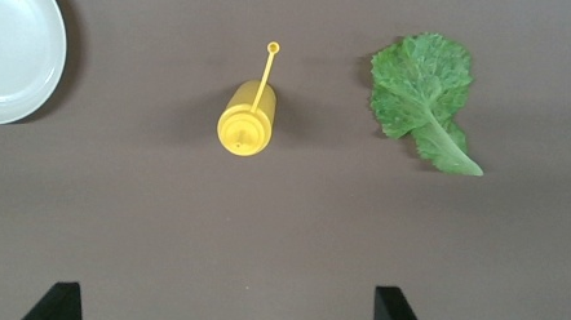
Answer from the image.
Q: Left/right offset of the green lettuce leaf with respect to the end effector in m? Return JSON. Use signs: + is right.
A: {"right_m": 0.184}
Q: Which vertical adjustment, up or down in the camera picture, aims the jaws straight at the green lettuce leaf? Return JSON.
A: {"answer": "up"}
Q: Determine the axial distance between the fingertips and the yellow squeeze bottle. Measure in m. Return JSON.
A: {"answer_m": 0.268}
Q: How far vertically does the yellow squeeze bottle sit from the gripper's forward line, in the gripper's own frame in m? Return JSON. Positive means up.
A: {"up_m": 0.025}
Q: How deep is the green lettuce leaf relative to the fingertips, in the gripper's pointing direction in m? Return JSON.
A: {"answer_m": 0.386}
